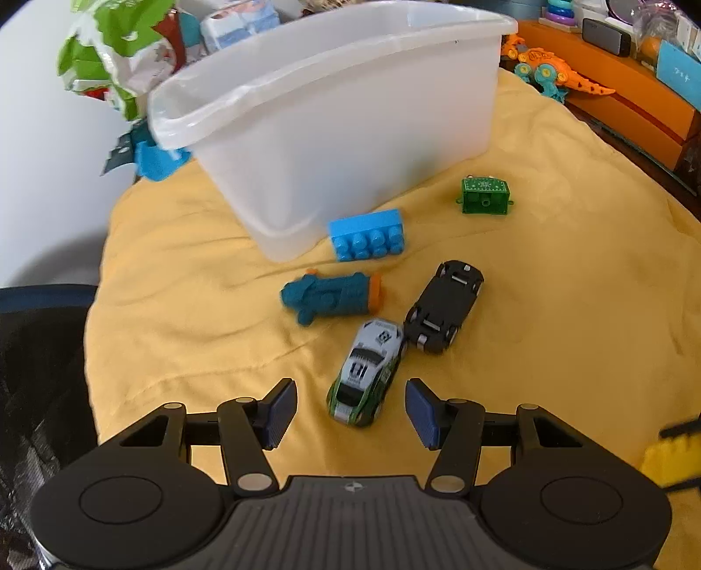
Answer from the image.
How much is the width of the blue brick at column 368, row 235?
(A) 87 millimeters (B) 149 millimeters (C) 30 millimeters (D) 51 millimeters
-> (C)
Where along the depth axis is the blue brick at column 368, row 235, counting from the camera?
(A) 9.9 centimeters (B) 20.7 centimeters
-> (B)
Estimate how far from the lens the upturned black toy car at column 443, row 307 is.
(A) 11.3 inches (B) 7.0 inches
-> (B)
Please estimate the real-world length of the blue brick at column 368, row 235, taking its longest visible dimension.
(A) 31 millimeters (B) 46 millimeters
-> (B)
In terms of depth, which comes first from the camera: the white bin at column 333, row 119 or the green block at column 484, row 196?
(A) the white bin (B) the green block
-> (A)
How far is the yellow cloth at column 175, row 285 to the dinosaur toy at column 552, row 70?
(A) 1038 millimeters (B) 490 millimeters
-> (B)
